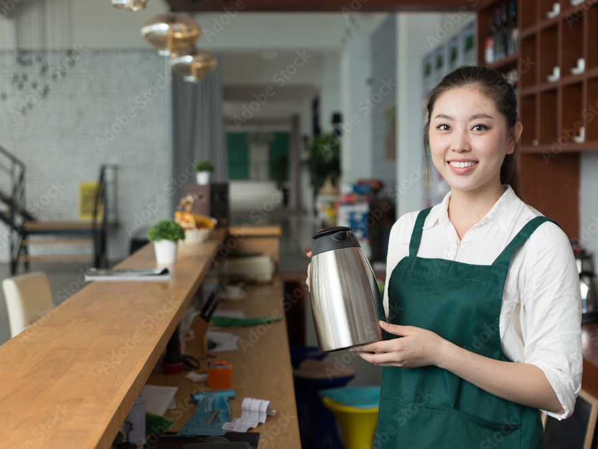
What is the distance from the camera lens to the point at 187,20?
3.44 metres

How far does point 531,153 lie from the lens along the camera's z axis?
3.49m

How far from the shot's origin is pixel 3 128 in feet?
29.3

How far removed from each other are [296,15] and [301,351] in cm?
681

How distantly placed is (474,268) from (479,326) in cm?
12

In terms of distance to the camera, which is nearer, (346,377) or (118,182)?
(346,377)

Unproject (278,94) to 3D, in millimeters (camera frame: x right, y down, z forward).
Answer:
(-559, -3606, 16546)

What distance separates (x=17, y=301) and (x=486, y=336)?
2.32 meters

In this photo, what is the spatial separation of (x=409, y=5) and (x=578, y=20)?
7.24ft

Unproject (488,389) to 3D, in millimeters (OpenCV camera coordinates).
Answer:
(362, 314, 1128)

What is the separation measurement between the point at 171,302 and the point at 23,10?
8.68m

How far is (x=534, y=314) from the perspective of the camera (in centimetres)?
111

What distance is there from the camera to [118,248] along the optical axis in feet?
30.1

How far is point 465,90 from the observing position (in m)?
1.20

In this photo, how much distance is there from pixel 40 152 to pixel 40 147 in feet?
0.27

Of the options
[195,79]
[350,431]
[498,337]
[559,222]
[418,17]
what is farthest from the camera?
[418,17]

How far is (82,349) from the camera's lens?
131 cm

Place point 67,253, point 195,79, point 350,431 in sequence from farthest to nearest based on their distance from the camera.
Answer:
point 67,253, point 195,79, point 350,431

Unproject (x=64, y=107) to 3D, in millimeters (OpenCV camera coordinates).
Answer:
(-3502, -1752, 8978)

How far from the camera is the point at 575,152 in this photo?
348cm

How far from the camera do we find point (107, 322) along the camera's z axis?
1.55 meters

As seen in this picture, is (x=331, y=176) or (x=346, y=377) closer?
(x=346, y=377)

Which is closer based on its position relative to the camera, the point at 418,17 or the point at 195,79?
the point at 195,79
